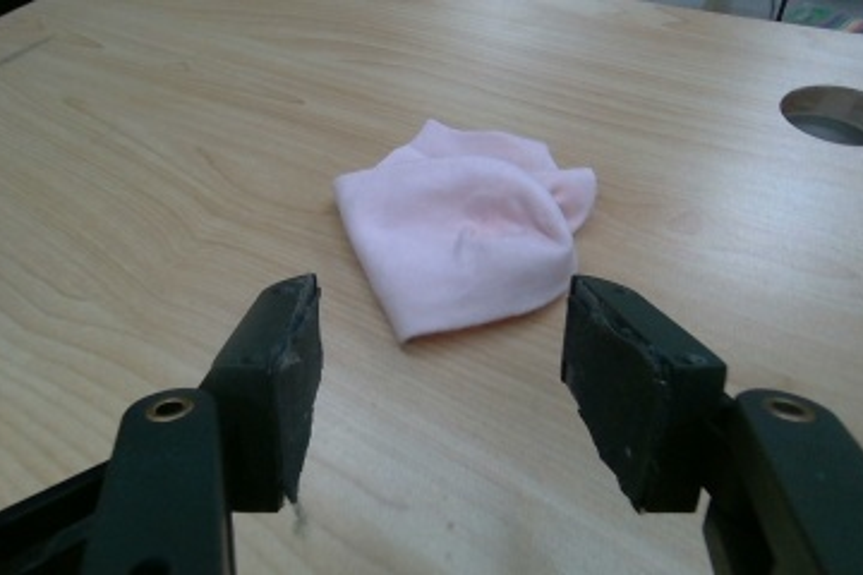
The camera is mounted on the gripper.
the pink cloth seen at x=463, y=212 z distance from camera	20.2 cm
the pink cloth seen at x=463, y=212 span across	9.5 cm
